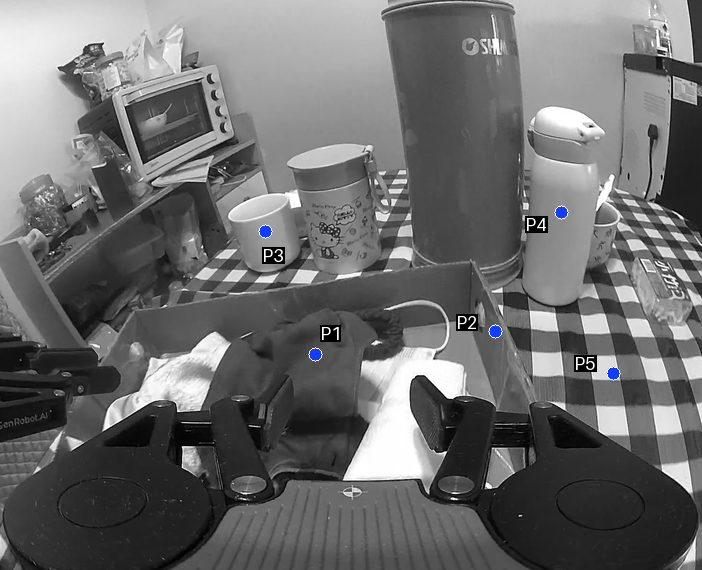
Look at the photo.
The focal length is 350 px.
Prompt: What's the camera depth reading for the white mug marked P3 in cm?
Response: around 42.0cm

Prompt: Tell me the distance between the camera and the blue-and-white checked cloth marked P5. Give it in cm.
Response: around 23.4cm

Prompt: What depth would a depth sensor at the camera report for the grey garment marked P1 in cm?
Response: around 20.8cm

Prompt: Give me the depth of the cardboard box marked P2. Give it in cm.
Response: around 23.4cm

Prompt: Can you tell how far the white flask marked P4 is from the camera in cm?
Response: around 26.4cm

